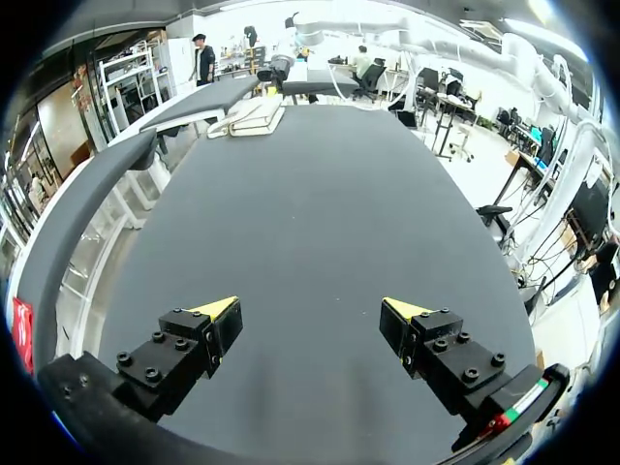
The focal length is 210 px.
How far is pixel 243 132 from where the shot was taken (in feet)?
1.825

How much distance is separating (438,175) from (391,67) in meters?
5.158

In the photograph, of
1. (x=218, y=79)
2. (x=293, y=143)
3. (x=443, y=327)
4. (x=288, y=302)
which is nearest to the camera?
(x=443, y=327)

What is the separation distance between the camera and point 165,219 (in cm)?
33.0

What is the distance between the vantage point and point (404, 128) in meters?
0.612

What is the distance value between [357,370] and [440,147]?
2.605 meters

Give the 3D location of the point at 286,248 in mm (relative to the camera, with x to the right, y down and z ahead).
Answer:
(-33, 25, 286)

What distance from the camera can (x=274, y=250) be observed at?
0.934ft

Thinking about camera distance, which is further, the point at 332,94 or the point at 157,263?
the point at 332,94

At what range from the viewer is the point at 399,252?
0.279 metres

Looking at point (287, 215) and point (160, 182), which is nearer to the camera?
point (287, 215)

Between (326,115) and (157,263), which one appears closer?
(157,263)

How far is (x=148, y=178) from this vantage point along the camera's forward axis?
1.742 metres

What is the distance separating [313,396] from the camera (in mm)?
161

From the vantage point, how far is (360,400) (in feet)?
0.509

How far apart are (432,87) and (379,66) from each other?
2.184 meters

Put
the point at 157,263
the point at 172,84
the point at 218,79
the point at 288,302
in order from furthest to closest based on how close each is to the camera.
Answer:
the point at 218,79 → the point at 172,84 → the point at 157,263 → the point at 288,302

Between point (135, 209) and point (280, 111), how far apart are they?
183.6 centimetres

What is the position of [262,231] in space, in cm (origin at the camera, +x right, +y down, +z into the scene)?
(-7.3, 0.0, 30.8)

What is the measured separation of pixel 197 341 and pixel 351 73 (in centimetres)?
534.6

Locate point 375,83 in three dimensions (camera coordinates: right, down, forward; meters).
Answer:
(1.447, -3.241, 3.505)

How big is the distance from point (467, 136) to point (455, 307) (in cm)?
260.3

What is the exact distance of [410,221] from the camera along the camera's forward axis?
318 millimetres
